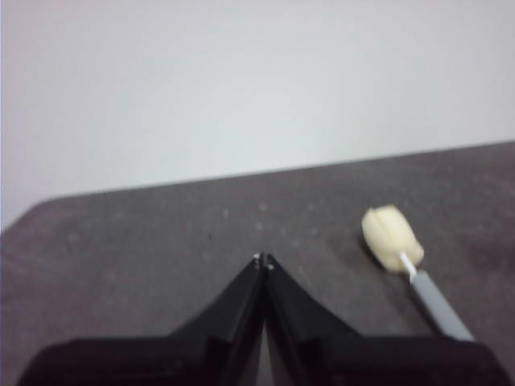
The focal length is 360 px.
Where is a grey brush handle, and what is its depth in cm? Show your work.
Position in the image: (442, 314)
Endpoints: (431, 316), (448, 304)
Apparent size = √((448 - 431)² + (316 - 304)²) = 21 px
Physical size ≈ 1.9 cm
Distance from the camera = focal length × physical size / apparent size = 360 × 1.9 / 21 = 32.6 cm
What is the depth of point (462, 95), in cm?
81.6
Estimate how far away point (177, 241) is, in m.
0.536
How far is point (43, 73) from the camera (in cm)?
66.5
